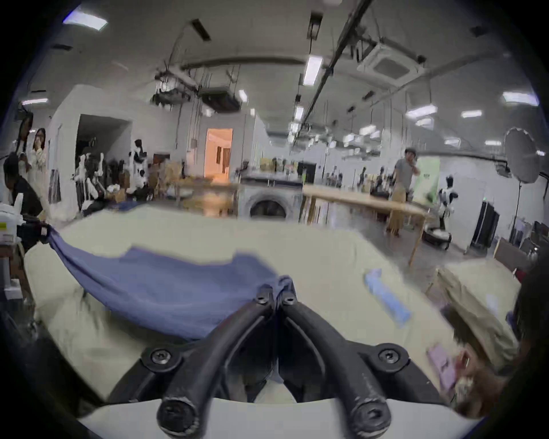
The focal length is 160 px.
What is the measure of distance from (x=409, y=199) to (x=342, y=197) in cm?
348.6

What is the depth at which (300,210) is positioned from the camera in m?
1.502

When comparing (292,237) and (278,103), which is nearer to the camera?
(292,237)

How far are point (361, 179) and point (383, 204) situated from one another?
503.7cm

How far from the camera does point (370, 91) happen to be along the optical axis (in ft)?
15.682

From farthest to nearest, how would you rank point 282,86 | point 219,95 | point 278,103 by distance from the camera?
1. point 278,103
2. point 282,86
3. point 219,95

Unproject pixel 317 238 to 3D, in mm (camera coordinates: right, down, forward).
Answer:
(235, 103, 863)

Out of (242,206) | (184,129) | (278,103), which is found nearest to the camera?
(242,206)

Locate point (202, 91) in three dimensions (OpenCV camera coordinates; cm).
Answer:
(-233.0, -416.0, 387.6)

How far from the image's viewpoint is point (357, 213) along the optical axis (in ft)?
14.068

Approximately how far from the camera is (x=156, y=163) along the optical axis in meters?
4.188

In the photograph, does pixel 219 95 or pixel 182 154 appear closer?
pixel 219 95

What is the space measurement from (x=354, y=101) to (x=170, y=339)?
9.692 m

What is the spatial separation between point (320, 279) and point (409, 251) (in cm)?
250.5

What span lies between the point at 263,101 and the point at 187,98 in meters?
4.207

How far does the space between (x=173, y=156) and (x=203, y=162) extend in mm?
1257

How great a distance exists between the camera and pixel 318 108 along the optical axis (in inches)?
279.38

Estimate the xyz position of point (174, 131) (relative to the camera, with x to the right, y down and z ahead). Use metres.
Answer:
(-3.846, -3.381, 4.876)

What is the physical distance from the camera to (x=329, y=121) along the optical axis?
7344mm

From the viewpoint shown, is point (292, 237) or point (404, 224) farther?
point (404, 224)

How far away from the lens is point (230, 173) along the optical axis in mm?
6204

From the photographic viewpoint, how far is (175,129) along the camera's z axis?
192.84 inches

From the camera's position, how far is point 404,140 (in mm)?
4470
